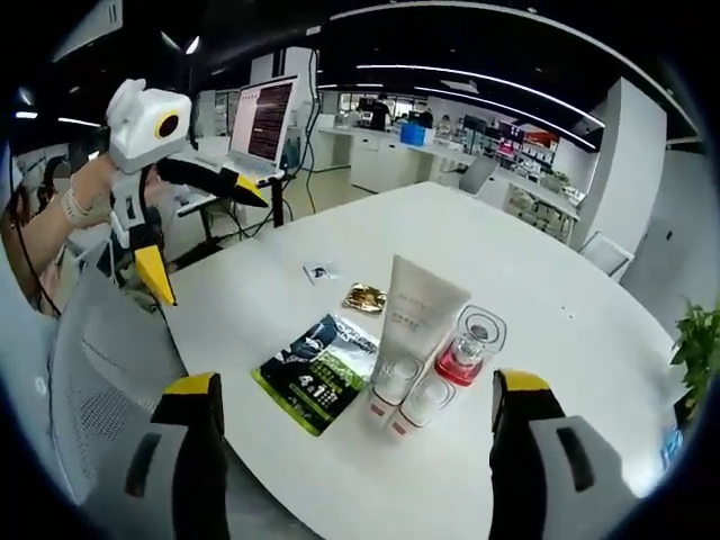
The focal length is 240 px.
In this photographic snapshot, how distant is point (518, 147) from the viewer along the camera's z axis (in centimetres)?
331.6

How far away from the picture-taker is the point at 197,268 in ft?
1.316

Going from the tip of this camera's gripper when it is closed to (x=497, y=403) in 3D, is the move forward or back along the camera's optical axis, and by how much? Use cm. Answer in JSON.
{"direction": "back", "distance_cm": 4.8}

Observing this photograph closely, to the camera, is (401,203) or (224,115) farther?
(224,115)

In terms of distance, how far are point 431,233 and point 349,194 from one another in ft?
7.875

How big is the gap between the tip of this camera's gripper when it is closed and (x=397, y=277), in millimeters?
65

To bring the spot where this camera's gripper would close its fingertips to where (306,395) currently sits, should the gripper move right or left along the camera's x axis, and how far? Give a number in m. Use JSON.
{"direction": "left", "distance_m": 0.070}

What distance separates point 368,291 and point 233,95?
5725 millimetres

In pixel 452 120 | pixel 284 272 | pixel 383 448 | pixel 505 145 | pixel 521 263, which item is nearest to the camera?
pixel 383 448

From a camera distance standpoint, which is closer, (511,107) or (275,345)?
(275,345)

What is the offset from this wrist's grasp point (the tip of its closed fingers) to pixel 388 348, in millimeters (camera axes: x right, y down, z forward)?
(15, 10, 62)

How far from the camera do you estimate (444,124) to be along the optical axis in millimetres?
4674

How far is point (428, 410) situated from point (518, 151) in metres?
5.114

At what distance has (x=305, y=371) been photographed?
0.878ft

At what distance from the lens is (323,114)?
304.6 centimetres

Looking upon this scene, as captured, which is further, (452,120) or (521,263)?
(452,120)

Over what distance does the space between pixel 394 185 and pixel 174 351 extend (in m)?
2.748

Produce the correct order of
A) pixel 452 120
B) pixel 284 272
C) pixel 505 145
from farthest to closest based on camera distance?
pixel 452 120 > pixel 505 145 > pixel 284 272

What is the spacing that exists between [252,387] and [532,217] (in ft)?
13.850

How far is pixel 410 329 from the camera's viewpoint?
0.172 metres

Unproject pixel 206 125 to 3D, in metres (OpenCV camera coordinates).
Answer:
(-3.303, -3.156, 3.679)

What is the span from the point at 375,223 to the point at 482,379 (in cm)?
46.0

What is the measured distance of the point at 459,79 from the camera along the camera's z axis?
11.624 ft

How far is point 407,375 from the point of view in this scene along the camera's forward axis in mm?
160

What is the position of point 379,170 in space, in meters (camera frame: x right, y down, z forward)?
(0.268, -1.211, 2.706)

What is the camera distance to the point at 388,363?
175mm

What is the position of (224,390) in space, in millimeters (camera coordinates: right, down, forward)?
(-162, 148, 228)
